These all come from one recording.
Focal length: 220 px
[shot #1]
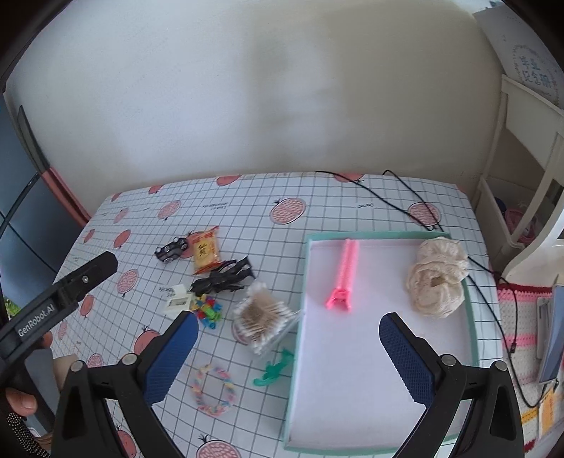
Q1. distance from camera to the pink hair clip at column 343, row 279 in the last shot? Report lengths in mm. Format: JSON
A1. {"result_mm": 273}

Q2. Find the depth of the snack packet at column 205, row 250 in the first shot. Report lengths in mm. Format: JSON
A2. {"result_mm": 359}

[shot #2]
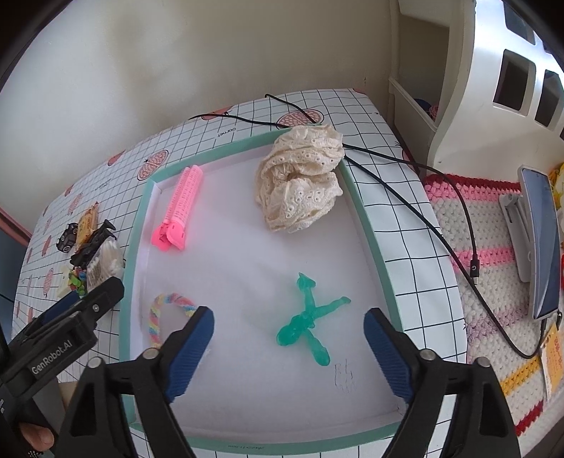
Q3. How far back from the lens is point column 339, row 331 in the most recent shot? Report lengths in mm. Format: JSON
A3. {"result_mm": 146}

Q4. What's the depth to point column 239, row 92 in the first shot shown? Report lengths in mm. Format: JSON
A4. {"result_mm": 438}

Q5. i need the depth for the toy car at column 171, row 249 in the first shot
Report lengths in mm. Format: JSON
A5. {"result_mm": 383}

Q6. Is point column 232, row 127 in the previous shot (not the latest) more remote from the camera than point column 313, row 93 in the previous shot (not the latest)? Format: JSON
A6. {"result": true}

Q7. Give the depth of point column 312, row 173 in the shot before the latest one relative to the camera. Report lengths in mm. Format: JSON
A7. {"result_mm": 479}

